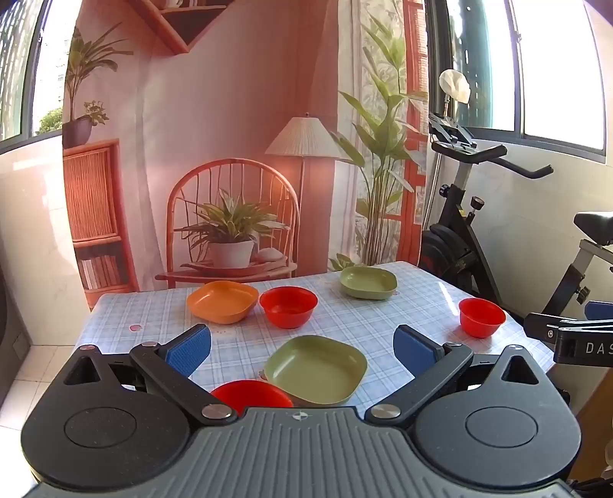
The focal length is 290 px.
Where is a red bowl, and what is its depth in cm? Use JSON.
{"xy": [277, 303], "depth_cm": 61.5}
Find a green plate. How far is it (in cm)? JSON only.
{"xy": [320, 371], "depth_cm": 44.9}
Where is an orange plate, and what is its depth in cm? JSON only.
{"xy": [222, 301], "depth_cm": 64.7}
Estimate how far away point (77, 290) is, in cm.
101.4
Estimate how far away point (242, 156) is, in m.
0.783
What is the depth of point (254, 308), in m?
0.639
